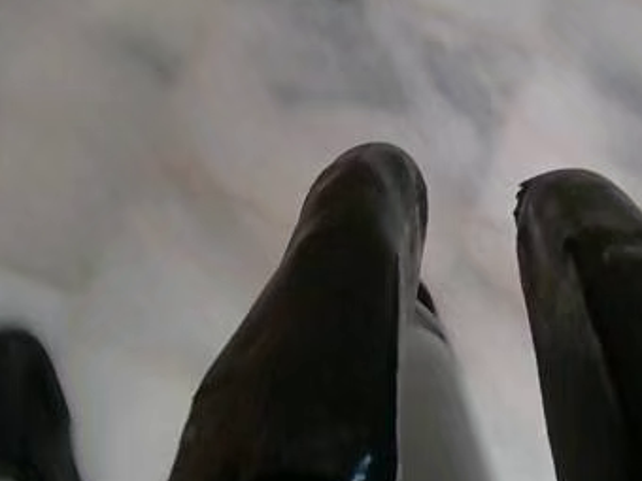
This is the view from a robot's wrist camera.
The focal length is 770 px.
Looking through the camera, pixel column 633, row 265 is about 0.07 metres away.
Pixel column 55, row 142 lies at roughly 0.69 metres from the camera.
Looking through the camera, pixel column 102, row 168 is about 0.68 metres away.
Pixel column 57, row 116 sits 0.69 metres from the camera.
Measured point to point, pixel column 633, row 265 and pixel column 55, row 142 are 0.68 metres apart.
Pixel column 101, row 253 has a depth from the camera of 0.68 metres.
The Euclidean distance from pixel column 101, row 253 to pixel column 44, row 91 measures 0.15 metres.
